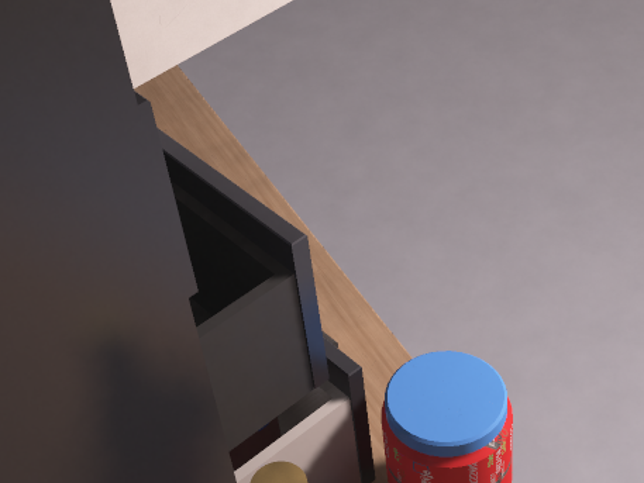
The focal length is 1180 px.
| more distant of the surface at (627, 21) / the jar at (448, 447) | The surface at (627, 21). |
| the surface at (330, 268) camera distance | 41.1 inches. |
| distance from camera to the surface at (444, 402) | 30.2 inches. |
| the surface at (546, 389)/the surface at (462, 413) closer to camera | The surface at (462, 413). |
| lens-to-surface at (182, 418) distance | 26.0 inches. |
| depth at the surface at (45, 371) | 22.5 inches. |
